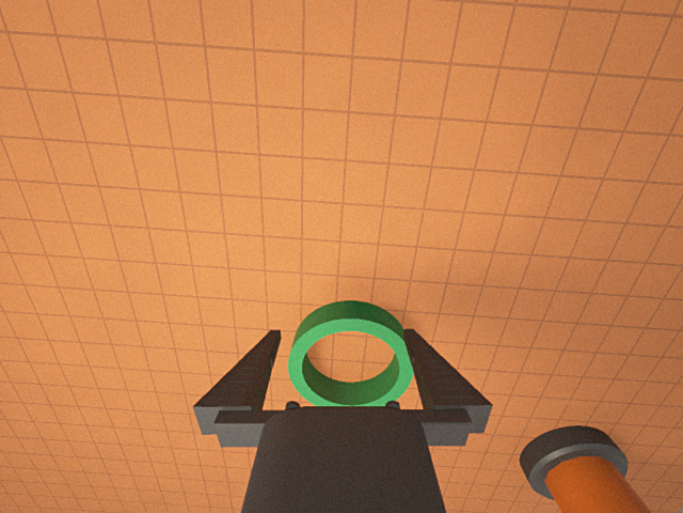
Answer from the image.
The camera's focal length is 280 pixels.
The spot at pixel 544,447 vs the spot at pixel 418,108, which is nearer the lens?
The spot at pixel 418,108.
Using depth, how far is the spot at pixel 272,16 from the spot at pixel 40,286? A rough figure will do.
26 centimeters.
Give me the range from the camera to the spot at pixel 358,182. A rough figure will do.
18 centimeters.
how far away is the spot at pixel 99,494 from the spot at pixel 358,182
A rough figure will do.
48 centimeters.
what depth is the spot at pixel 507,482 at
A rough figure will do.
31 centimeters.
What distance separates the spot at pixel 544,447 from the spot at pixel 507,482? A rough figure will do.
8 centimeters.
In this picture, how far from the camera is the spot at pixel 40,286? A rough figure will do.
22 centimeters.
